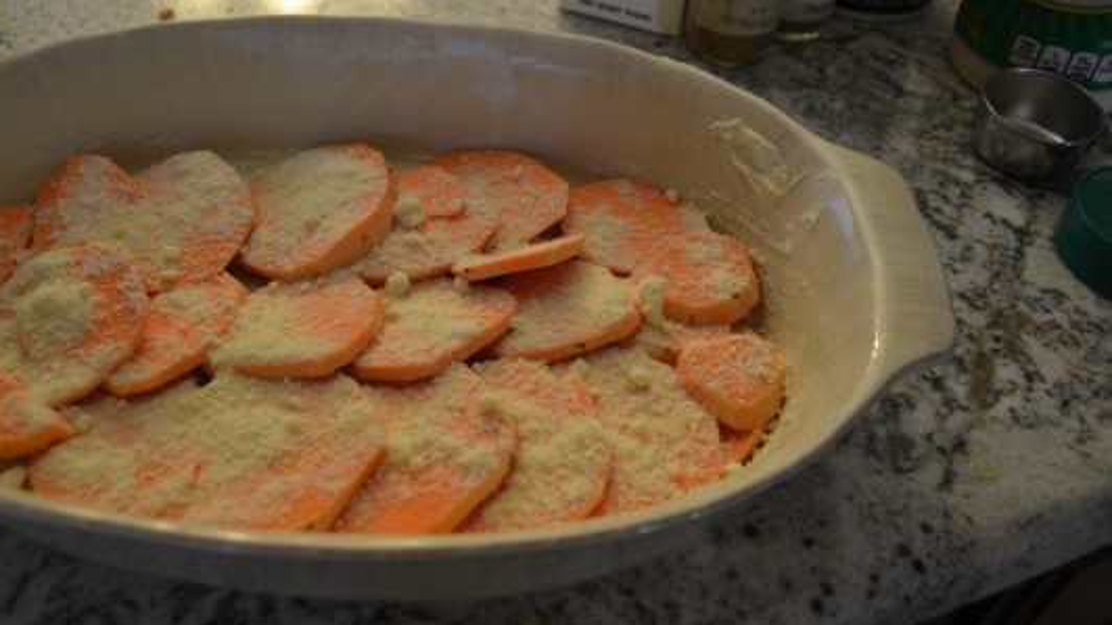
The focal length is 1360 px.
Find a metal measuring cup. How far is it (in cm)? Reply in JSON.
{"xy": [1035, 124], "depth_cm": 59.3}
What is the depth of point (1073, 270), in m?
0.538
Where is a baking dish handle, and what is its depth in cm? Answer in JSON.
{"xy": [901, 268], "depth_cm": 43.9}
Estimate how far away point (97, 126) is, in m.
0.549
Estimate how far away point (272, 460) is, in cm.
43.7
